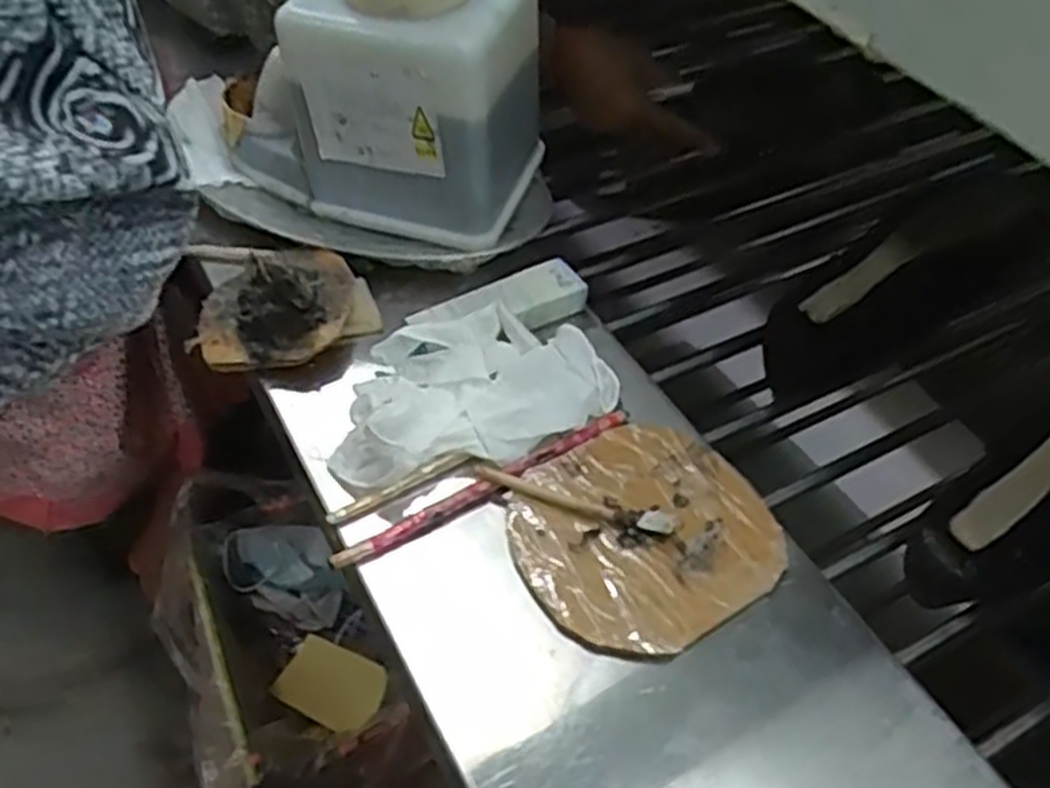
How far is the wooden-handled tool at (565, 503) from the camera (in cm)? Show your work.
Opposite edges: (472, 474), (677, 526)
True size parallel to the image plane ~ 12.7 cm
Apparent size = sqrt((677 - 472)**2 + (526 - 474)**2) = 211 px
Focal length ~ 890 px
Depth = focal length * true size / apparent size = 890 * 12.7 / 211 = 53.6 cm
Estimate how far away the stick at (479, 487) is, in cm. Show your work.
Opposite edges: (337, 568), (625, 413)
True size parallel to the image plane ~ 20.2 cm
Apparent size = sqrt((625 - 337)**2 + (568 - 413)**2) = 327 px
Depth = focal length * true size / apparent size = 890 * 20.2 / 327 = 55.0 cm
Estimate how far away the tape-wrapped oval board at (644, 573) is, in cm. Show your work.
Opposite edges: (539, 607), (738, 472)
True size parallel to the image plane ~ 14.5 cm
Apparent size = sqrt((738 - 539)**2 + (607 - 472)**2) = 240 px
Depth = focal length * true size / apparent size = 890 * 14.5 / 240 = 53.8 cm
